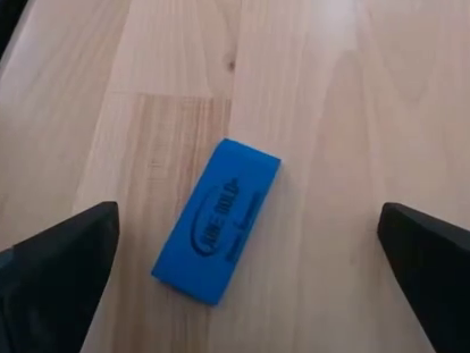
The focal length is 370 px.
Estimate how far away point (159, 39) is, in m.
0.14
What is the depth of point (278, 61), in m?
0.13
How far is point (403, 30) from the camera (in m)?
0.14
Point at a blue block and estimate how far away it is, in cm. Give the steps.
Location: (217, 220)
Opposite edges: (183, 292), (247, 146)
Apparent size = √((247 - 183)² + (292 - 146)²) = 159 px
True size ≈ 4.4 cm
Distance = focal length · true size / apparent size = 370 · 4.4 / 159 = 10.2 cm
